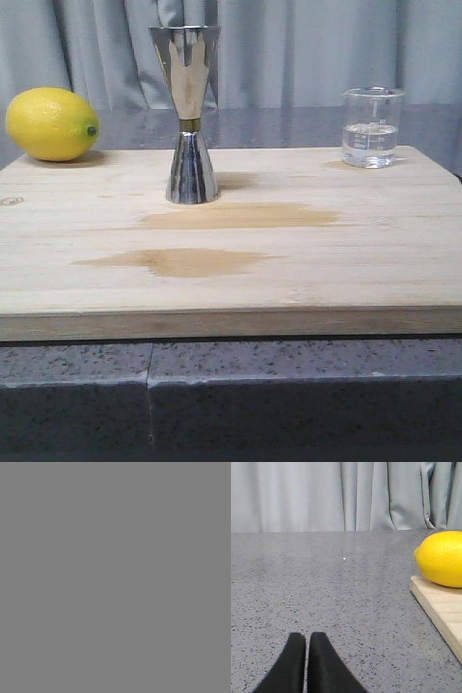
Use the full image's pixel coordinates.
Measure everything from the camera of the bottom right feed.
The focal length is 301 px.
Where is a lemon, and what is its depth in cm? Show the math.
Location: (459, 559)
Endpoints: (458, 531), (458, 587)
Apparent size = 587 - 531 = 56 px
Real size ≈ 6.3 cm
Depth = focal length × real size / apparent size = 301 × 6.3 / 56 = 33.9 cm
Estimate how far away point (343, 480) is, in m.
0.674
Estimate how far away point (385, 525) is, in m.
0.692
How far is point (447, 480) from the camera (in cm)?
64.9
